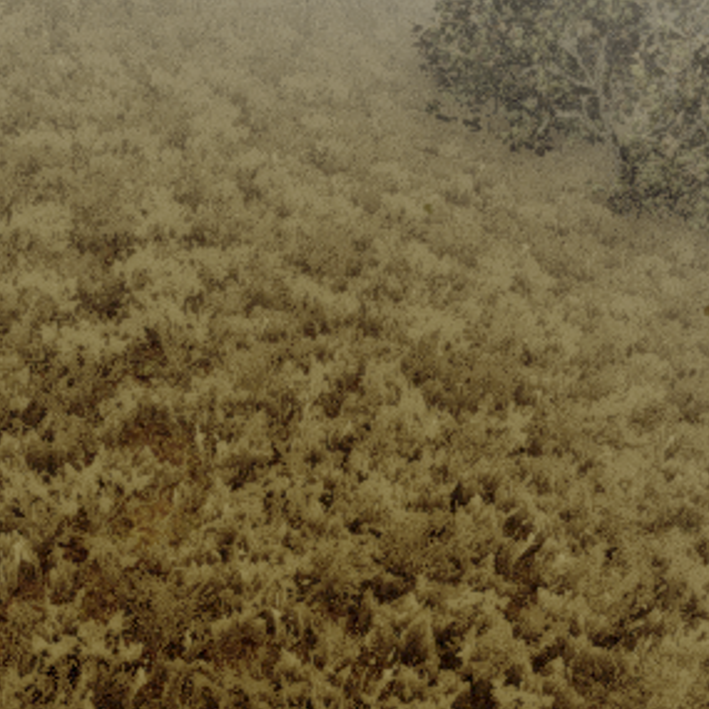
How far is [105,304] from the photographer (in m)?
7.91

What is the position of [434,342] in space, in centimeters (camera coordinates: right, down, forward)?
(83, -13, 789)

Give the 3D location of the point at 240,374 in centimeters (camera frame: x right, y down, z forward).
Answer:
(-86, 15, 670)

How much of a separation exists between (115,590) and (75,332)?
2094mm

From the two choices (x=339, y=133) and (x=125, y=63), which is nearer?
(x=339, y=133)

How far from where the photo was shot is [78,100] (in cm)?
1082

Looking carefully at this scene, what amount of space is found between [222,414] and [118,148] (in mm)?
4739

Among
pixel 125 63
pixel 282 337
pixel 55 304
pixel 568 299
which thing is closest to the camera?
pixel 55 304

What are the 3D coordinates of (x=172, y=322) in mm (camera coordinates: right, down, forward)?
(-1474, -292, 7193)

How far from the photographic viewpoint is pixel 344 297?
334 inches

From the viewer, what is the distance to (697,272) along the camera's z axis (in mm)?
10786

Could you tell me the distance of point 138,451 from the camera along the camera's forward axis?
6.78 m

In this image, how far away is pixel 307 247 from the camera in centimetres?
934

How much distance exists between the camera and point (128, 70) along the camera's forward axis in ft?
39.7

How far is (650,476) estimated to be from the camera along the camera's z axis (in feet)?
23.6

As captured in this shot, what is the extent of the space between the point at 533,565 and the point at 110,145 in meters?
6.98

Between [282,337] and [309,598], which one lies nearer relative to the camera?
[309,598]

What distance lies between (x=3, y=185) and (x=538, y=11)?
26.9ft

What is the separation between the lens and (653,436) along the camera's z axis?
25.8ft

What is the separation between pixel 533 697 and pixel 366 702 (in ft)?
3.55

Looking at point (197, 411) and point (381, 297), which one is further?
point (381, 297)

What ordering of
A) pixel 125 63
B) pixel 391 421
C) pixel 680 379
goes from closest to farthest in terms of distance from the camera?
pixel 391 421 → pixel 680 379 → pixel 125 63

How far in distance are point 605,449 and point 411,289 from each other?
2.94m
